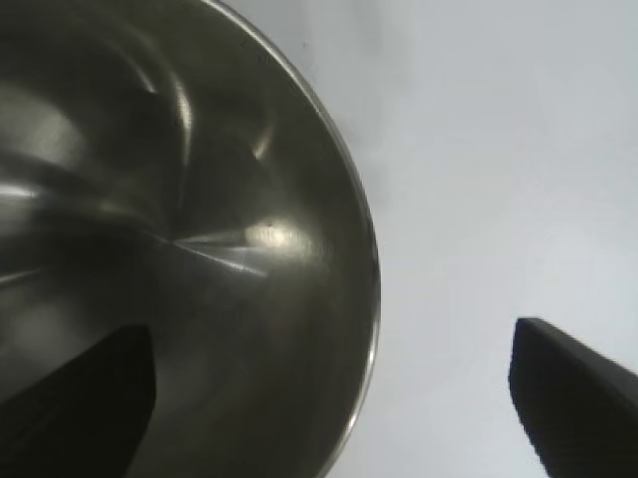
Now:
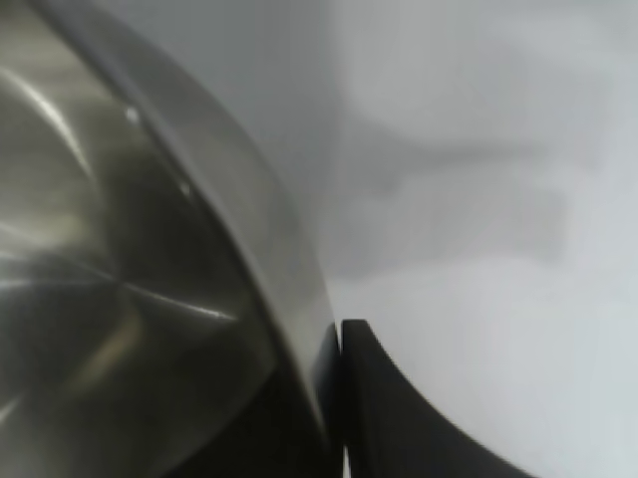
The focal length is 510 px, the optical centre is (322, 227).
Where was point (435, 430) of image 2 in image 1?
on the gripper
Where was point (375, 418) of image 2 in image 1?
on the gripper
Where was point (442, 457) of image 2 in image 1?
on the gripper
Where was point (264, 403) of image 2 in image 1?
on the gripper
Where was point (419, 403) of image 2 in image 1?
on the gripper
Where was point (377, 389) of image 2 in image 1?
on the gripper
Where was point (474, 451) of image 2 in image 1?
on the gripper
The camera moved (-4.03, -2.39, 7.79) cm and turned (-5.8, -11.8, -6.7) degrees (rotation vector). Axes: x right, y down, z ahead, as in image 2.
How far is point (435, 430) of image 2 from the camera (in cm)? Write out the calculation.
In image 1: it moves with the camera, so can't triangulate
Depth by eye ≈ 7.4 cm
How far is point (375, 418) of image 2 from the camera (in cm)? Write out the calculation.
In image 1: it moves with the camera, so can't triangulate
Depth by eye ≈ 7.8 cm
